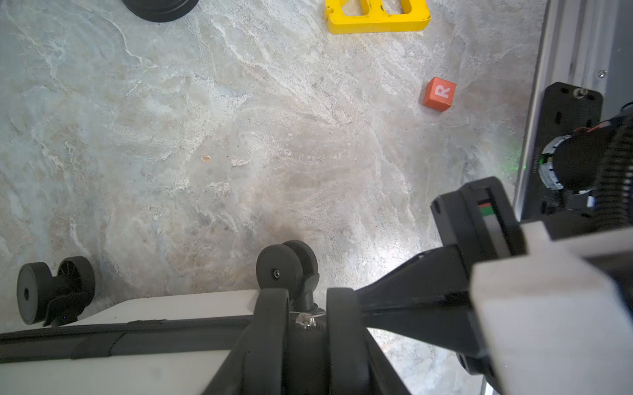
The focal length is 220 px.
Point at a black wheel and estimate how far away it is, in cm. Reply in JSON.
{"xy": [75, 268], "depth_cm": 24.2}
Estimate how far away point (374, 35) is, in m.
0.294
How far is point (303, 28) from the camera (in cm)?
29.0
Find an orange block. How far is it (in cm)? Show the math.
Position in the image: (440, 88)
Edge pixels: (426, 90), (453, 98)
Apparent size = √((453 − 426)² + (98 − 90)²) = 28 px
Actual size ≈ 3.5 cm
Distance = focal length × actual size / apparent size = 220 × 3.5 / 28 = 27.5 cm
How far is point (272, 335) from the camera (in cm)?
6.5
